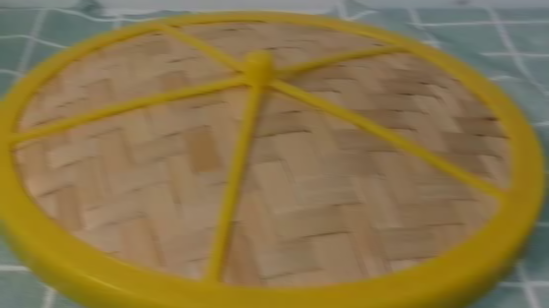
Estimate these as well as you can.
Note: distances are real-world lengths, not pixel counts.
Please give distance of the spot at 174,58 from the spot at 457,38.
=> Going straight from the spot at 174,58 to the spot at 457,38 covers 18.8 cm.
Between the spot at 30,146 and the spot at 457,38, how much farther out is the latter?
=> With the spot at 30,146 set to zero depth, the spot at 457,38 sits at 15.0 cm.
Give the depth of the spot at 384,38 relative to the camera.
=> The spot at 384,38 has a depth from the camera of 50.6 cm.
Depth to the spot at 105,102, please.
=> The spot at 105,102 appears at a camera distance of 42.4 cm.
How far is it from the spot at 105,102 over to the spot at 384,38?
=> The vector from the spot at 105,102 to the spot at 384,38 has a length of 16.8 cm.
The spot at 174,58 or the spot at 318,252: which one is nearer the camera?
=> Comparing the spot at 174,58 and the spot at 318,252, the smaller distance from the camera belongs to the spot at 318,252.
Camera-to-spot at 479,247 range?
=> In this image, the depth of the spot at 479,247 is roughly 36.4 cm.
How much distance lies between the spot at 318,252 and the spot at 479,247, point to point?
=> The segment joining the spot at 318,252 and the spot at 479,247 has a length of 6.5 cm.
